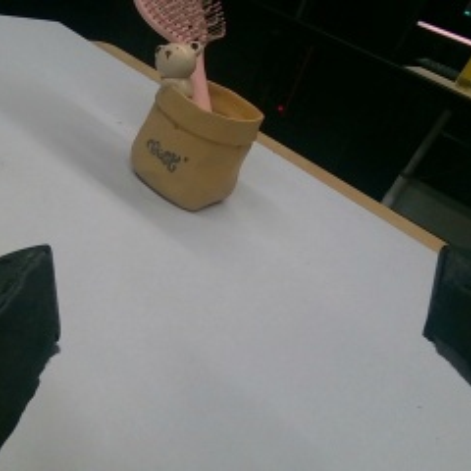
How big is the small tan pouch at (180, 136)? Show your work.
Actual span ≈ 7.5 cm
Opposite edges: (146, 121), (240, 164)
Apparent span = √((240 − 146)² + (164 − 121)²) = 103 px
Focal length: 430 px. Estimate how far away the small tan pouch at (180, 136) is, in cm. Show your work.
Distance = focal length × actual span / apparent span = 430 × 7.5 / 103 = 31.3 cm
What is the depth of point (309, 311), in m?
0.270
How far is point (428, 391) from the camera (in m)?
0.244
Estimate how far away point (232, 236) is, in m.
0.312
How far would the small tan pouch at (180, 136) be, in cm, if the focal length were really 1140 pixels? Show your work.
Distance = focal length × actual span / apparent span = 1140 × 7.5 / 103 = 83.0 cm
